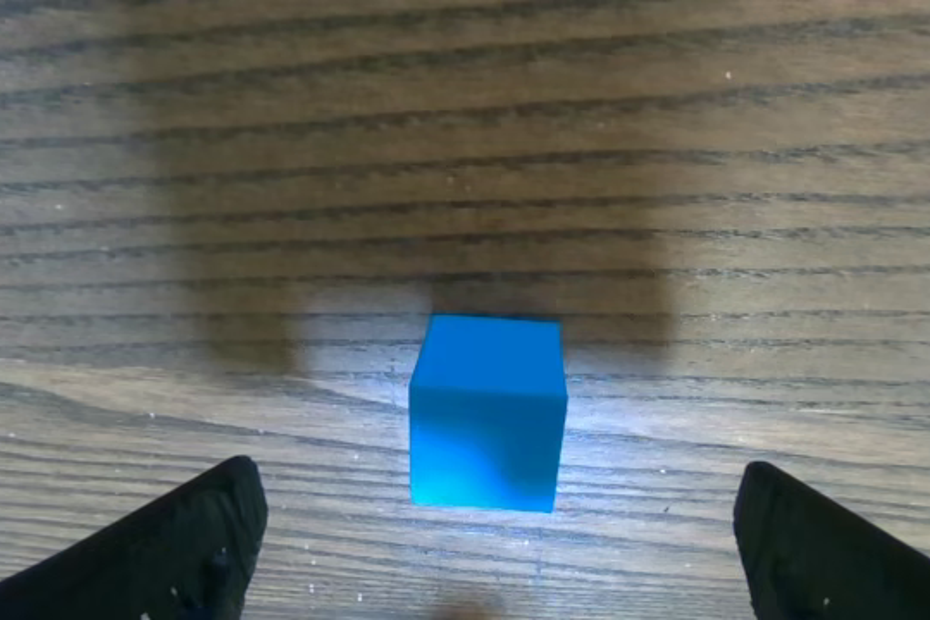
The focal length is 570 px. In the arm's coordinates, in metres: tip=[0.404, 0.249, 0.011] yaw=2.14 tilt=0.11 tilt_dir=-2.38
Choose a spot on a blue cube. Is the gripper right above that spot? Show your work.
Blue cube: at (488, 414)
Spot straight below the gripper: (500, 488)
Error right in the image ~ -0.002 m
Error up in the image ~ 0.015 m
Image right, in the arm's axes = (cos(yaw), sin(yaw)) = (cos(2.14), sin(2.14)) = (-0.539, 0.842)
Image up, in the arm's axes = (-sin(yaw), cos(yaw)) = (-0.842, -0.539)
Move = error right * image right + error up * image up = -0.002 * (-0.539, 0.842) + 0.015 * (-0.842, -0.539) = (-0.012, -0.010) m
Target = tip + move = (0.404, 0.249) + (-0.012, -0.010) = (0.392, 0.239) m
Distance to move = sqrt((-0.012)**2 + (-0.010)**2) = 0.016 m
Lined up (within 0.02 m)? 0.016 < 0.02, so yes
